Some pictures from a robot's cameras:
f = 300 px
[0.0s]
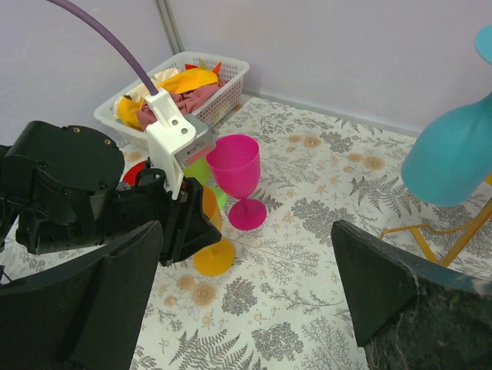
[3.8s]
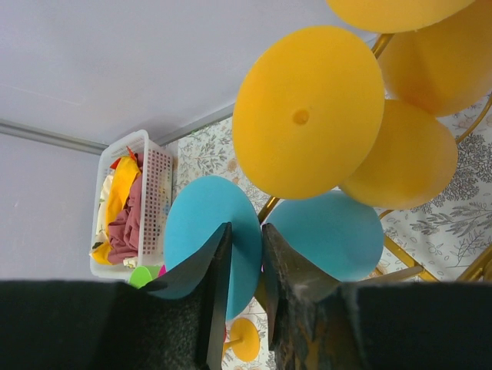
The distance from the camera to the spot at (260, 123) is 13.7 cm.
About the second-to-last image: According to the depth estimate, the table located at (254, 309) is 46.9 cm from the camera.
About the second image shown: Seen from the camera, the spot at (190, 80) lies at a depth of 59.5 cm.
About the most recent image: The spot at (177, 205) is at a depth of 16.8 cm.
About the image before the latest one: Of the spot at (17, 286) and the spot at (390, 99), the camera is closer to the spot at (17, 286).
